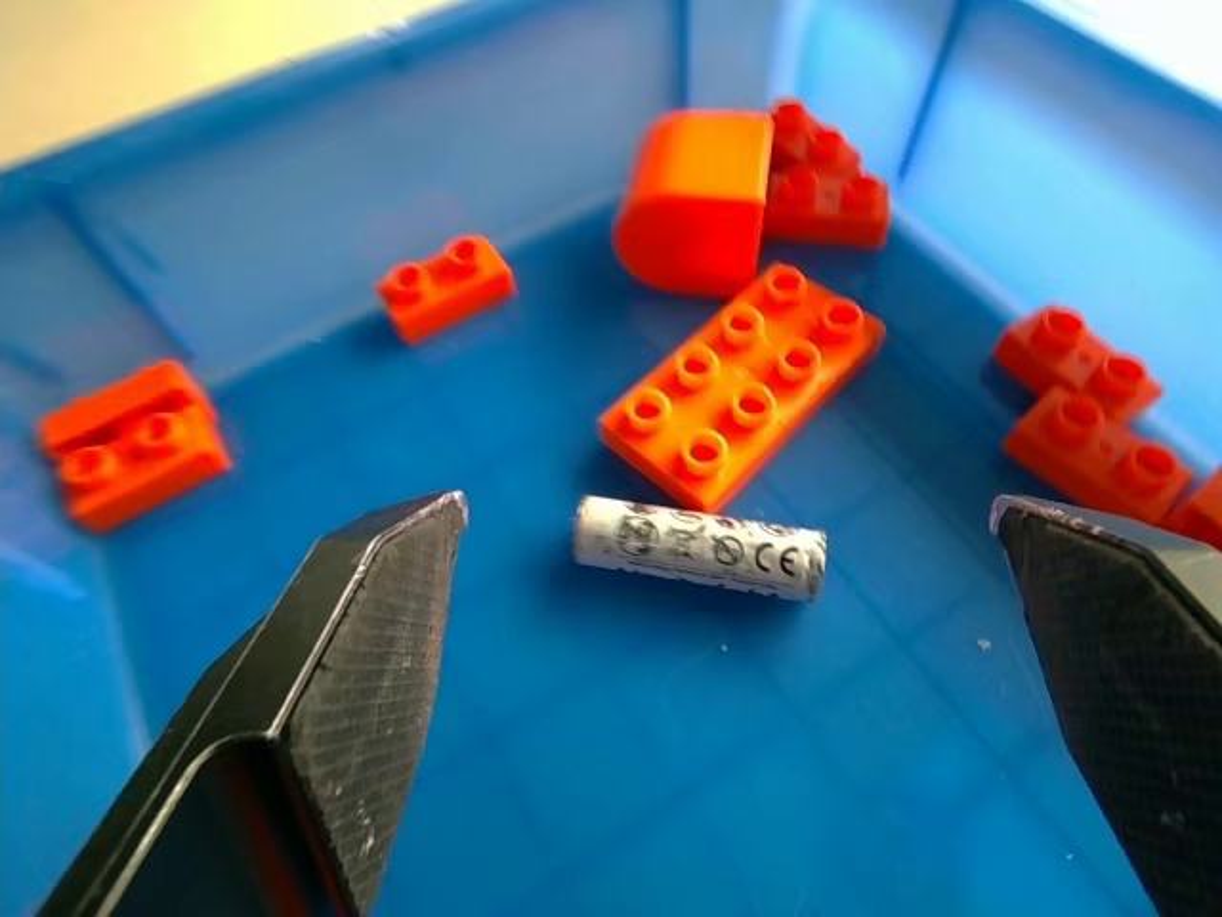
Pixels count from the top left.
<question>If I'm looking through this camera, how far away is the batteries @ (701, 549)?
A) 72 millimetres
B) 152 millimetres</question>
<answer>B</answer>
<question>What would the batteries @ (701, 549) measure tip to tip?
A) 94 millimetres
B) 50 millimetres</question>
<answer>B</answer>
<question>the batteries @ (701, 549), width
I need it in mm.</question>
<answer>14 millimetres</answer>
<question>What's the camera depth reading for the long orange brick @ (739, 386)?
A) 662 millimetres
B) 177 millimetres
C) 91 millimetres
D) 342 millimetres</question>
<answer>B</answer>
